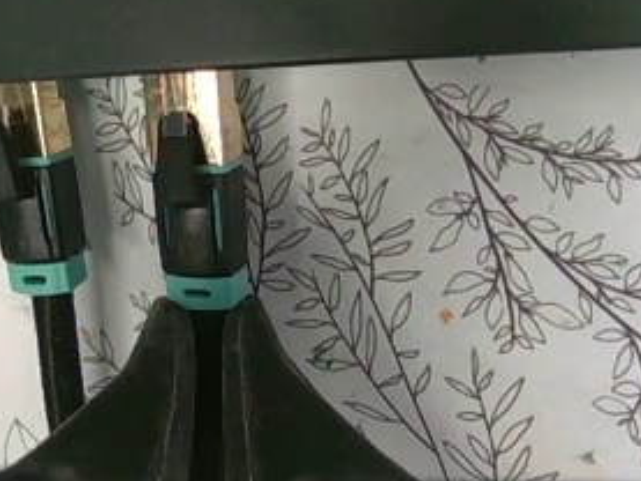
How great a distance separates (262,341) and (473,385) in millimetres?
41

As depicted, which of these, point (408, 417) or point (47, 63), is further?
point (408, 417)

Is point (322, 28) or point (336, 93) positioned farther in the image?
point (336, 93)

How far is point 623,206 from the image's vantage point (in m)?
0.133

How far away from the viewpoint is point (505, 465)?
0.148 m

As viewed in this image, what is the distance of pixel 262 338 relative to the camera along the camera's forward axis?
0.123 m

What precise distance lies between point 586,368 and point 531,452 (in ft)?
0.054

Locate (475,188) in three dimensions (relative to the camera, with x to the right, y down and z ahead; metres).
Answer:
(0.023, -0.008, 0.138)

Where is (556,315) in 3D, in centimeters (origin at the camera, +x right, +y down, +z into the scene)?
(3.5, 1.1, 14.0)

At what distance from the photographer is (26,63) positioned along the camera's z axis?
12.2 cm

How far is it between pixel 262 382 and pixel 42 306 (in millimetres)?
55

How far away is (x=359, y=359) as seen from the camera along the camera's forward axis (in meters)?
0.150

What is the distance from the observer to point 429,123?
0.137 meters

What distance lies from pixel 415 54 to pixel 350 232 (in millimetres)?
41

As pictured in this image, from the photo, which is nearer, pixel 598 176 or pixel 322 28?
pixel 322 28

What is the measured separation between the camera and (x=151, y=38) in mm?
116

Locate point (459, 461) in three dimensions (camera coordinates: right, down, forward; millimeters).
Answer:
(22, 35, 150)

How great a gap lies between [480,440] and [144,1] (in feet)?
0.280

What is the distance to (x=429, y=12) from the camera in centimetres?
10.8

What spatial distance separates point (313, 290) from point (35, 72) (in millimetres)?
56

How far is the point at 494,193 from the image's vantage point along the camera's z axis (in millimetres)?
137
